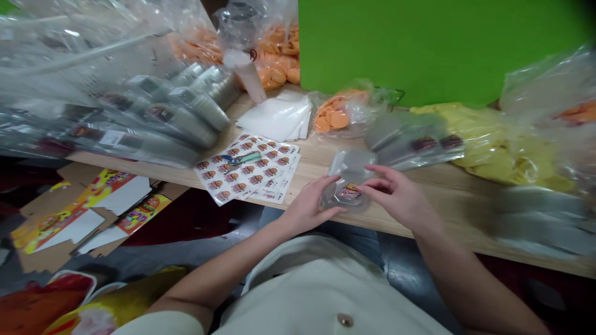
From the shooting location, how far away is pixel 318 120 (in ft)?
1.495

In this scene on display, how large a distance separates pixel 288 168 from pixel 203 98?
0.339m

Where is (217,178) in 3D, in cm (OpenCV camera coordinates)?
(-22.4, 3.9, 42.2)

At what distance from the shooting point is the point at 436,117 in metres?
0.364

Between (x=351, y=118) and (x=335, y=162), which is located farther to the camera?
(x=351, y=118)

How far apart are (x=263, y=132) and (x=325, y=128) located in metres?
0.200

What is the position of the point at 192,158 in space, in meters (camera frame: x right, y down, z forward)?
(-0.303, -0.033, 0.436)

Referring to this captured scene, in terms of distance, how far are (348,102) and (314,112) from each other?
0.126 m

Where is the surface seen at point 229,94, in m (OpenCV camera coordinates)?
(-0.240, -0.338, 0.521)

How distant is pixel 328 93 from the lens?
521mm

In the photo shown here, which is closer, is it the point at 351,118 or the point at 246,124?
the point at 351,118

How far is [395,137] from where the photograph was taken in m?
0.353

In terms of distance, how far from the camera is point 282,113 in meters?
0.497

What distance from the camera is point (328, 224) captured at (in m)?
0.448

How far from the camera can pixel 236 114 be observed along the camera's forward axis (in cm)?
54.1

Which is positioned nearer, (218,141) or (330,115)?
(330,115)

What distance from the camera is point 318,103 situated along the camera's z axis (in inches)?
18.99

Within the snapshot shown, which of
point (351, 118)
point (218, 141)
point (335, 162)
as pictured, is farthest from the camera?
point (218, 141)

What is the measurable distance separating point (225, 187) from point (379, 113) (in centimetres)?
52.1

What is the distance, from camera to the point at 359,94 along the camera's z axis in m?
0.386

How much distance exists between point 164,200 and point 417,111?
937 millimetres

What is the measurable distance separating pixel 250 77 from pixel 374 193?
1.794 feet

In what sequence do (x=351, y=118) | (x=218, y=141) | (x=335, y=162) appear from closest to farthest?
1. (x=335, y=162)
2. (x=351, y=118)
3. (x=218, y=141)
